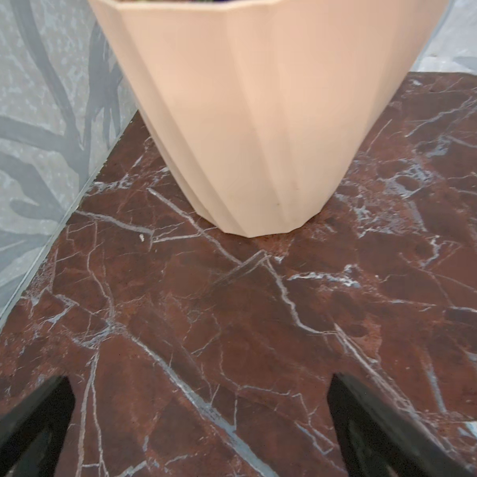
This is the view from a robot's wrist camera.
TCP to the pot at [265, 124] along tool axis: 7.6 cm.
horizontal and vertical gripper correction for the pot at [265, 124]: Right by 3.2 cm / up by 7.5 cm.
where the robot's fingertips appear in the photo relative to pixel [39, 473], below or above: Above.
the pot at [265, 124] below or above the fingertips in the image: Above.
